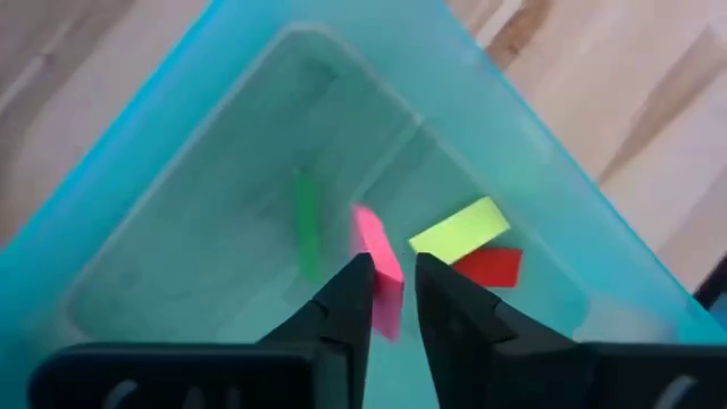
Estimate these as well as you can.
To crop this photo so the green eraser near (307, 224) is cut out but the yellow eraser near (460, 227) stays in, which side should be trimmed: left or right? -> left
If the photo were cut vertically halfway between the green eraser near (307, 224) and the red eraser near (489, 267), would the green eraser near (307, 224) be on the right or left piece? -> left
